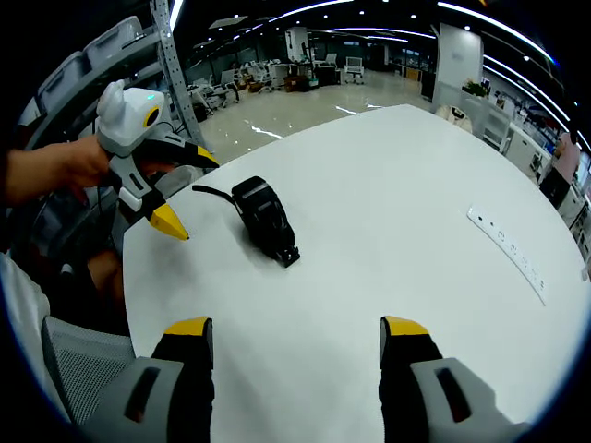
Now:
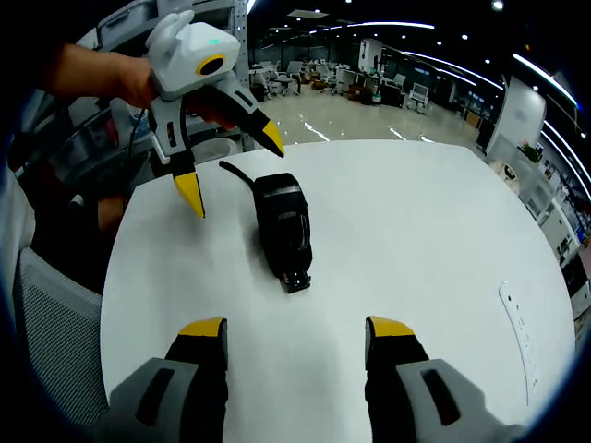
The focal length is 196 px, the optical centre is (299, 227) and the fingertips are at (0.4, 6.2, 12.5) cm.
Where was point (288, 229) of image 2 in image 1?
[269, 216]
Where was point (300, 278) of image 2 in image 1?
[290, 252]
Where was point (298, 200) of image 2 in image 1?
[269, 193]
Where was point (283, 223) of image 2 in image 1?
[263, 213]
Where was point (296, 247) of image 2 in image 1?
[279, 228]
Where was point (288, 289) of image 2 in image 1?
[284, 264]
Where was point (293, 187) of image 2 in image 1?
[262, 185]
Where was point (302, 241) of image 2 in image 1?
[282, 222]
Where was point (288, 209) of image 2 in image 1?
[264, 201]
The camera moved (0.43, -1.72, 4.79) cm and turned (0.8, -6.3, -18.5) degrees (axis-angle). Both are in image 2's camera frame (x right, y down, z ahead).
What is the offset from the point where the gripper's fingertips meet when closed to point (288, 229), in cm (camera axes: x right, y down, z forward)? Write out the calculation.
In image 1: (269, 216)
Lens distortion: small
With the camera's turn undone = (269, 216) rotated by (-0.8, 6.3, 18.5) degrees = (295, 213)
Shift in y = 213 - 229 = -16 px
Pixels from centre = 213 - 227 = -14 px
Depth = (focal length * move down - pixels from centre * move ahead) / shift = (196 * (-1.72) - (-14) * 4.79) / (-16) = (-337.12 - (-67.06)) / (-16) = -270.06 / (-16) = 16.9 cm
Right of the camera = (x - centre x) * depth / focal length = (288 - 299) * 16.9 / 196 = -0.9 cm
Down from the camera = (y - centre y) * depth / focal length = (229 - 227) * 16.9 / 196 = 0.2 cm
Offset = (right, down, depth) - fingertips = (-0.9, 0.2, 16.9) - (0.4, 6.2, 12.5) = (-1.3, -6.0, 4.4) cm
Between the fingers? no
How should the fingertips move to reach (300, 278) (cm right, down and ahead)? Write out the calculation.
In image 1: (290, 252)
Lens distortion: small
With the camera's turn undone = (290, 252) rotated by (-0.8, 6.3, 18.5) degrees = (303, 254)
Shift in y = 254 - 278 = -24 px
Pixels from centre = 254 - 227 = 27 px
Depth = (focal length * move down - pixels from centre * move ahead) / shift = (196 * (-1.72) - 27 * 4.79) / (-24) = (-337.12 - 129.33) / (-24) = -466.45 / (-24) = 19.4 cm
Right of the camera ~ 0.1 cm
Down from the camera ~ 5.2 cm
Offset = (right, down, depth) - fingertips = (0.1, 5.2, 19.4) - (0.4, 6.2, 12.5) = (-0.3, -1.0, 6.9) cm
Between the fingers? no
